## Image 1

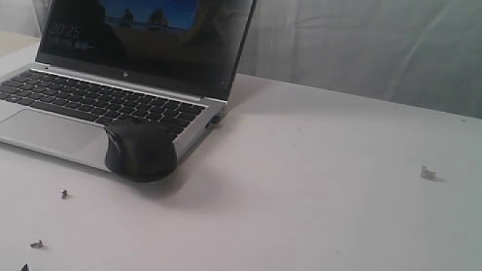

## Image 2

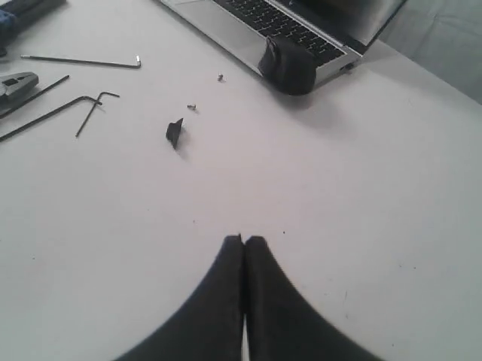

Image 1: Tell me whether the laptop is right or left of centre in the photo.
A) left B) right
A
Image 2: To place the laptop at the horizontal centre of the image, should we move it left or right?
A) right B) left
B
